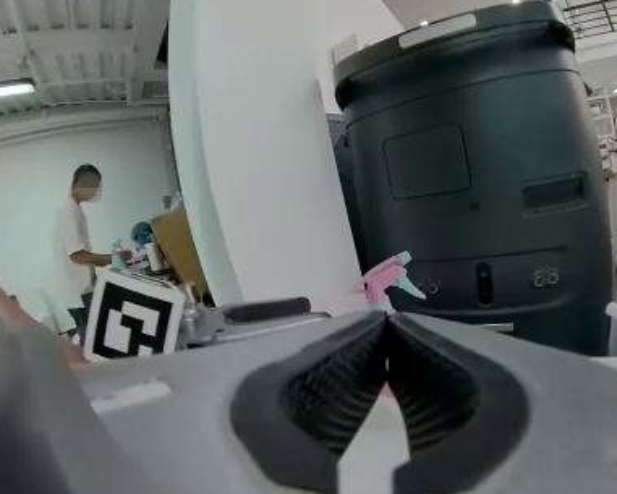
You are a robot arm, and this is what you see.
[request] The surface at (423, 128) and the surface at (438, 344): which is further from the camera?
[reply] The surface at (423, 128)
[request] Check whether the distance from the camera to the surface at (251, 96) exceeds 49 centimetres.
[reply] No
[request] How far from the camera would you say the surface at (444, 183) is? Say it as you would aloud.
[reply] Thirty-eight centimetres
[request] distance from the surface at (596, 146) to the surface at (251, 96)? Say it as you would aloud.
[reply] Sixty-two centimetres
